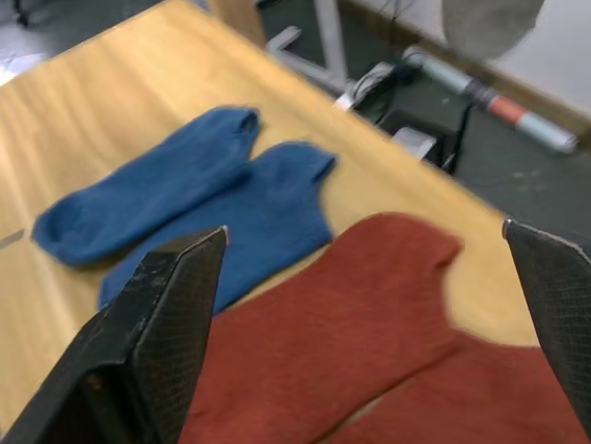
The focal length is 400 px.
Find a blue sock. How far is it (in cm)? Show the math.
Pixel: (107, 215)
Edges: (48, 251), (257, 125)
Apparent size = √((257 - 48)² + (251 - 125)²) = 244 px
Real size ≈ 16.9 cm
Depth = focal length × real size / apparent size = 400 × 16.9 / 244 = 27.7 cm
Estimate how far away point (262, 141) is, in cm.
31.7
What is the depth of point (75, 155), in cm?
34.1
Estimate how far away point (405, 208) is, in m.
0.27
